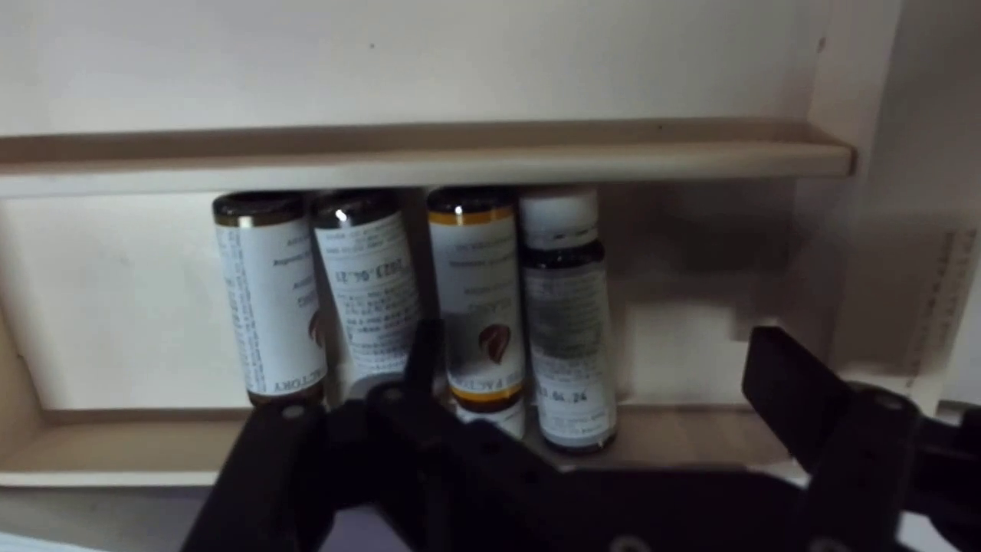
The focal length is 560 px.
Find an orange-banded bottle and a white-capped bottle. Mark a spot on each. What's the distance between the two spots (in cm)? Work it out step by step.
Orange-banded bottle: pixel (477, 291), depth ≈ 15.0 cm
White-capped bottle: pixel (570, 330), depth ≈ 15.4 cm
Offset across the image ≈ 2.8 cm
Depth offset = 15.4 − 15.0 = 0.4 cm
Straight-line distance = √(offset across the image² + depth offset²) = √(2.8² + 0.4²) = 2.8 cm
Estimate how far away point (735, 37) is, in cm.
14.7
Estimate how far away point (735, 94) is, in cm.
15.3
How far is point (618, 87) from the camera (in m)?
0.152
